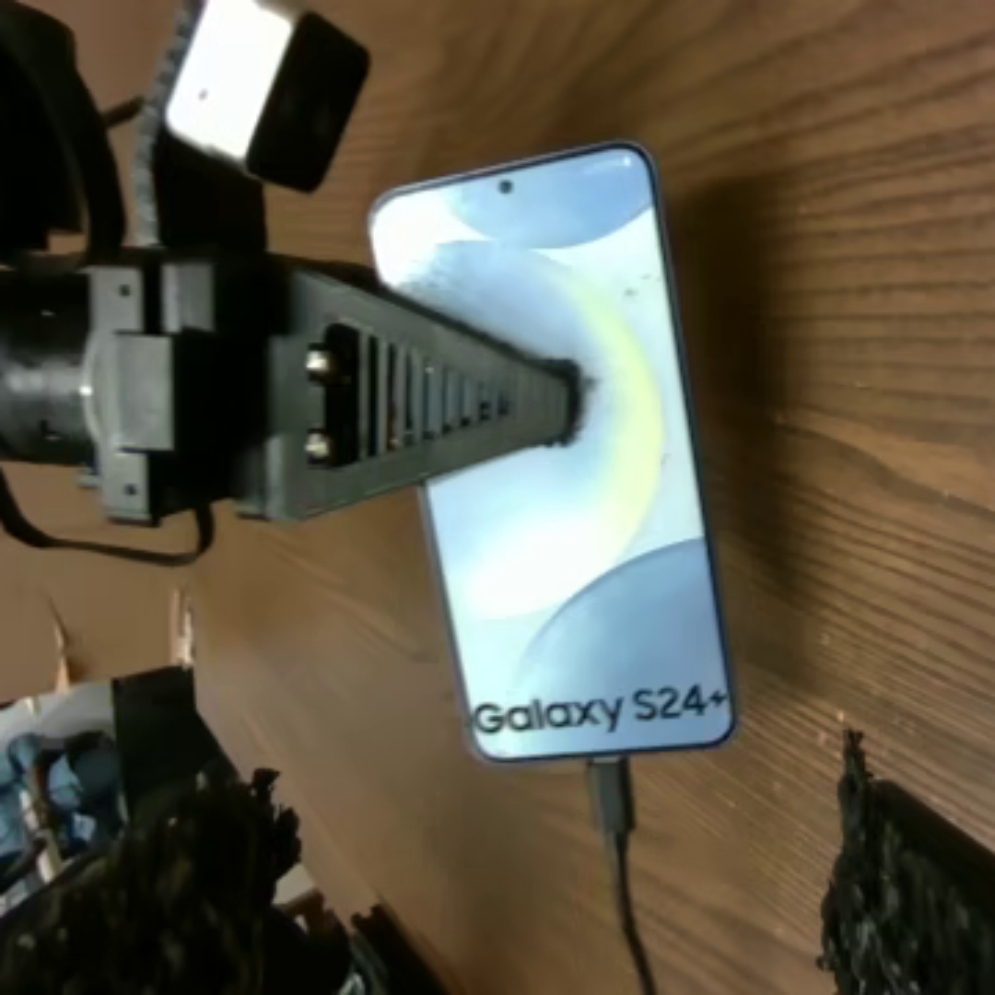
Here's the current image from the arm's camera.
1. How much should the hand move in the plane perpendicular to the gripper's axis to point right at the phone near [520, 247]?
left by 12 mm, up by 33 mm
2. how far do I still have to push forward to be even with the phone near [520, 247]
approx. 161 mm
